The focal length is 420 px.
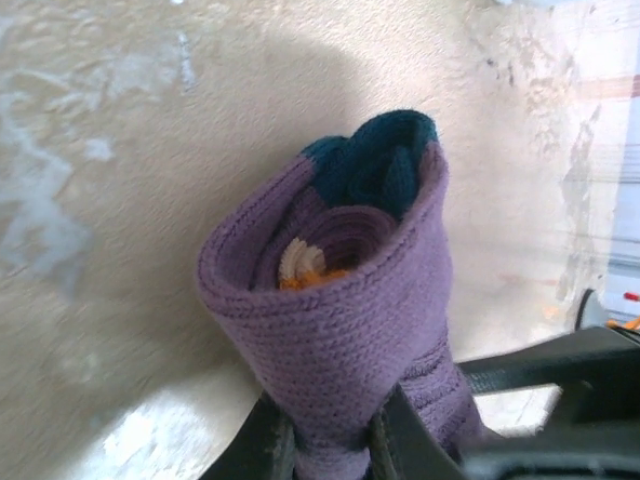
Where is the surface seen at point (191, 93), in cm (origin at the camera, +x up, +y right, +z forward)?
(3.1, -2.7, 8.9)

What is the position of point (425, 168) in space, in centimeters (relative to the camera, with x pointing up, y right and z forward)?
(1.6, 2.3, 9.1)

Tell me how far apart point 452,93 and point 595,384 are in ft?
0.390

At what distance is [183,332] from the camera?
9.6 centimetres

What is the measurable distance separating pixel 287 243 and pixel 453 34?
0.124 metres

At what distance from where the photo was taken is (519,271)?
26.1 cm

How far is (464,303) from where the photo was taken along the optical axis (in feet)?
0.673

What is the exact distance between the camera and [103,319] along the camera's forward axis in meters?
0.083

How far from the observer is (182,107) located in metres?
0.088

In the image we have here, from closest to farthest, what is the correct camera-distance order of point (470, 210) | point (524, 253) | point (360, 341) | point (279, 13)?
1. point (360, 341)
2. point (279, 13)
3. point (470, 210)
4. point (524, 253)

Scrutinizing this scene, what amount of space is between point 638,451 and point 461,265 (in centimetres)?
10.3

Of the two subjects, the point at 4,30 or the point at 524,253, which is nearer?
the point at 4,30

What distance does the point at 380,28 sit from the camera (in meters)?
0.132

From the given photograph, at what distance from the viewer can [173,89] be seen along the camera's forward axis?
0.086 m

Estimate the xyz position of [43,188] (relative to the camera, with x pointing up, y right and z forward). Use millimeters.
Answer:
(9, -48, 72)

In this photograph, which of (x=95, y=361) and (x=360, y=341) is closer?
(x=360, y=341)

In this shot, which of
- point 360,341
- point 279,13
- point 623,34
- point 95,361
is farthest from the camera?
point 623,34

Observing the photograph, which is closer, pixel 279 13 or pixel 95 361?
pixel 95 361

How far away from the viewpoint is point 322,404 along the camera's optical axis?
0.206 feet

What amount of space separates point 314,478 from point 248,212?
0.167 feet

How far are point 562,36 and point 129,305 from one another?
0.301 meters

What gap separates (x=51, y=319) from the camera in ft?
0.249
